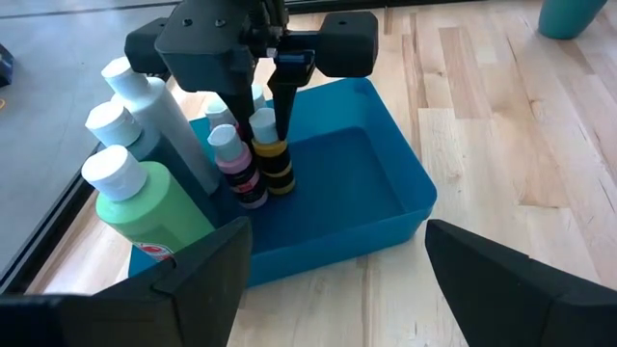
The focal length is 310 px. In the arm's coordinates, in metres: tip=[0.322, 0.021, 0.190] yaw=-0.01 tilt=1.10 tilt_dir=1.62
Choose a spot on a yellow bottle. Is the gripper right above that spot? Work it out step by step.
Yellow bottle: at (272, 164)
Spot straight below the gripper: below the image
Offset right in the image ≈ -0.064 m
Offset up in the image ≈ 0.159 m
Image right, in the arm's axes = (cos(yaw), sin(yaw)) = (cos(-0.01), sin(-0.01)) = (1.000, -0.010)
Image up, in the arm's axes = (-sin(yaw), cos(yaw)) = (0.010, 1.000)
Move = offset right × image right + offset up × image up = -0.064 × (1.000, -0.010) + 0.159 × (0.010, 1.000) = (-0.062, 0.160) m
Goal = tip + move = (0.322, 0.021) + (-0.062, 0.160) = (0.260, 0.181) m
Length of the move = √((-0.062)² + 0.160²) = 0.172 m
Lined up (within 0.02 m)? 0.172 ≥ 0.02, so no
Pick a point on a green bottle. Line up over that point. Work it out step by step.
Green bottle: at (146, 206)
Spot straight below the gripper: below the image
Offset right in the image ≈ -0.118 m
Offset up in the image ≈ 0.055 m
Image right, in the arm's axes = (cos(yaw), sin(yaw)) = (cos(-0.01), sin(-0.01)) = (1.000, -0.010)
Image up, in the arm's axes = (-sin(yaw), cos(yaw)) = (0.010, 1.000)
Move = offset right × image right + offset up × image up = -0.118 × (1.000, -0.010) + 0.055 × (0.010, 1.000) = (-0.117, 0.056) m
Goal = tip + move = (0.322, 0.021) + (-0.117, 0.056) = (0.205, 0.077) m
Length of the move = √((-0.117)² + 0.056²) = 0.130 m
Lined up before the move (within 0.02 m)? 0.130 ≥ 0.02, so no
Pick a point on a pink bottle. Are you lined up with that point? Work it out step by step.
Pink bottle: at (233, 167)
Spot straight below the gripper: below the image
Offset right in the image ≈ -0.094 m
Offset up in the image ≈ 0.141 m
Image right, in the arm's axes = (cos(yaw), sin(yaw)) = (cos(-0.01), sin(-0.01)) = (1.000, -0.010)
Image up, in the arm's axes = (-sin(yaw), cos(yaw)) = (0.010, 1.000)
Move = offset right × image right + offset up × image up = -0.094 × (1.000, -0.010) + 0.141 × (0.010, 1.000) = (-0.093, 0.142) m
Goal = tip + move = (0.322, 0.021) + (-0.093, 0.142) = (0.229, 0.163) m
Length of the move = √((-0.093)² + 0.142²) = 0.170 m
Lined up (within 0.02 m)? 0.170 ≥ 0.02, so no
